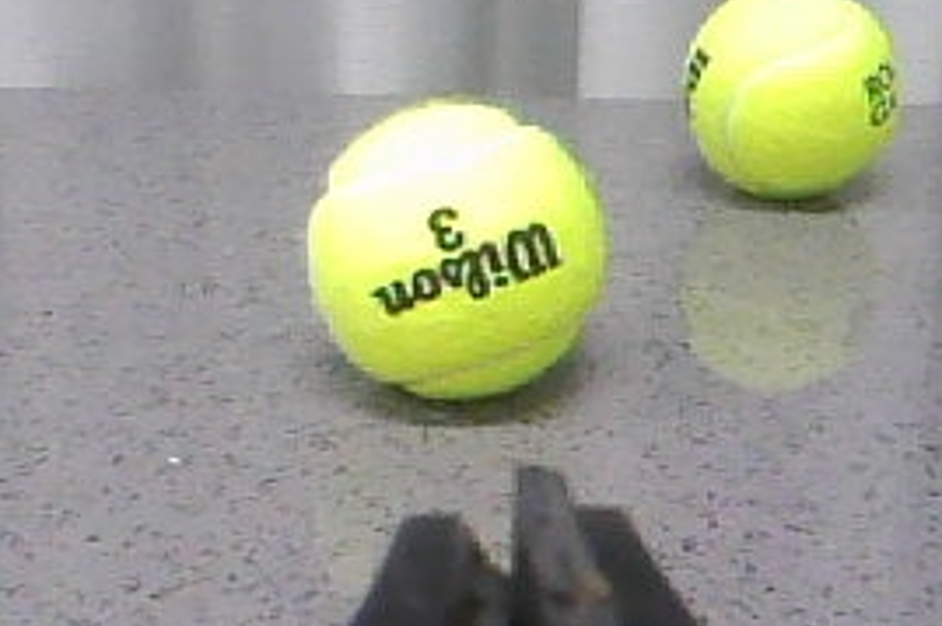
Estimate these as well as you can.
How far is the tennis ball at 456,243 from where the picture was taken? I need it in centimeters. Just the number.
36.6
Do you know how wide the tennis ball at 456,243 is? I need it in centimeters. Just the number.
6.5
